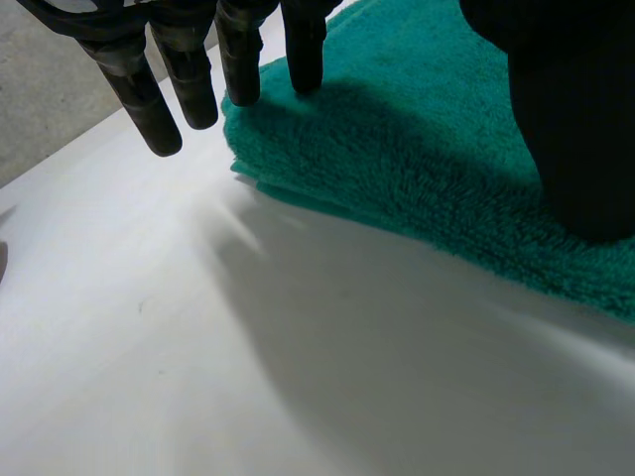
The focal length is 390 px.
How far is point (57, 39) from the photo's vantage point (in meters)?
0.533

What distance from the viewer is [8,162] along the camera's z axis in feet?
1.843

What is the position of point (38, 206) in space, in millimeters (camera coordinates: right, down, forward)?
(-282, -35, 388)

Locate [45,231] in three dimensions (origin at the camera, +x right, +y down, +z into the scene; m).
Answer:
(-0.232, -0.008, 0.328)

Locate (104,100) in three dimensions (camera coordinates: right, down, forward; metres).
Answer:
(-0.326, -0.215, 0.589)

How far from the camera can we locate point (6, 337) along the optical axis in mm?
234

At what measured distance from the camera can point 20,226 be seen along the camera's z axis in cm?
36.7

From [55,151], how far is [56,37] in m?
0.159

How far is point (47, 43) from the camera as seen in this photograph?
1.738 feet

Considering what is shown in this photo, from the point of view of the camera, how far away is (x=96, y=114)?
23.32 inches

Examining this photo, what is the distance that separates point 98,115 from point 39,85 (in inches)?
3.12

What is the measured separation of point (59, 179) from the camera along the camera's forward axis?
432 mm

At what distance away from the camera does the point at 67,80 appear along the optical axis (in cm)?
55.8

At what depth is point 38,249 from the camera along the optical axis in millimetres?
305
